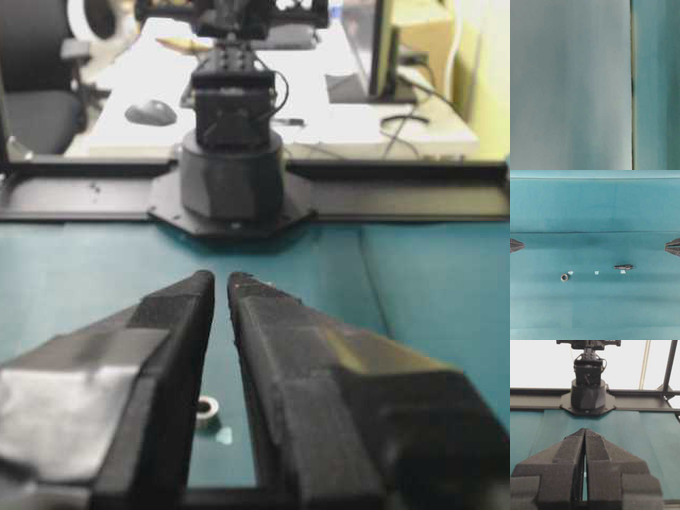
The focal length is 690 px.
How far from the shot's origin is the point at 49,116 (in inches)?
62.16

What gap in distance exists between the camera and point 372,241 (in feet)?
1.941

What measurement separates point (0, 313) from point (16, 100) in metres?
1.307

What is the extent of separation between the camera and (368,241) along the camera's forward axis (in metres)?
0.591

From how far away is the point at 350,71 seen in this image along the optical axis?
1.337 m

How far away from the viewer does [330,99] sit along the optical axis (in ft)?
3.907

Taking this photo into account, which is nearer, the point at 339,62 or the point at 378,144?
the point at 378,144

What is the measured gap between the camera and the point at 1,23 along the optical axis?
1627 mm

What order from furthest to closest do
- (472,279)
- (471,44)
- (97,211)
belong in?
(471,44) → (97,211) → (472,279)

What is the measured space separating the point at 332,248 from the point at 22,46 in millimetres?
1346

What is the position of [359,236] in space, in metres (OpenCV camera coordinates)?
(0.089, -0.016, 0.598)

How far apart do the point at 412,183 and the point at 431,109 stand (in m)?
0.522

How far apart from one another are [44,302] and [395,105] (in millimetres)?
826

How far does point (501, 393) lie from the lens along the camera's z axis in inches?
16.86

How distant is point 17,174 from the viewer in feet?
2.389

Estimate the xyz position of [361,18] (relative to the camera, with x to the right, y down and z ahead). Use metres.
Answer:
(0.184, -0.409, 1.201)

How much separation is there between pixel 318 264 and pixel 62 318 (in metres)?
0.205

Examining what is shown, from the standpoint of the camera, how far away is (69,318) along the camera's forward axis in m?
0.487

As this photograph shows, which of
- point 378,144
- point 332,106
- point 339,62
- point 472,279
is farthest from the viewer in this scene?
point 339,62

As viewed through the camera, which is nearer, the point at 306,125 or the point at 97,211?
the point at 97,211

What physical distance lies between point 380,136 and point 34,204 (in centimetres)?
57.5

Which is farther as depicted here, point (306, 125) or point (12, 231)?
point (306, 125)

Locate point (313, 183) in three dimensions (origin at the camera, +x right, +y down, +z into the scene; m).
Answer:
(0.058, -0.071, 0.688)
